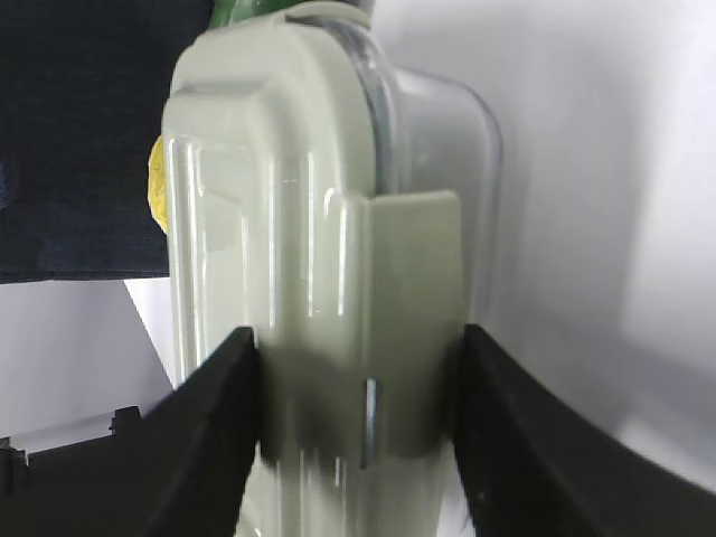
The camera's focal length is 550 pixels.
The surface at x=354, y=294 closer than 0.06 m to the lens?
no
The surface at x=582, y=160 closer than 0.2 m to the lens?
yes
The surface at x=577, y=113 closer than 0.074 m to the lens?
no
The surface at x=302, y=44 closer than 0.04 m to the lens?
no
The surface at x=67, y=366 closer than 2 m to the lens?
yes
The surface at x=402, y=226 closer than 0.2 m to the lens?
yes
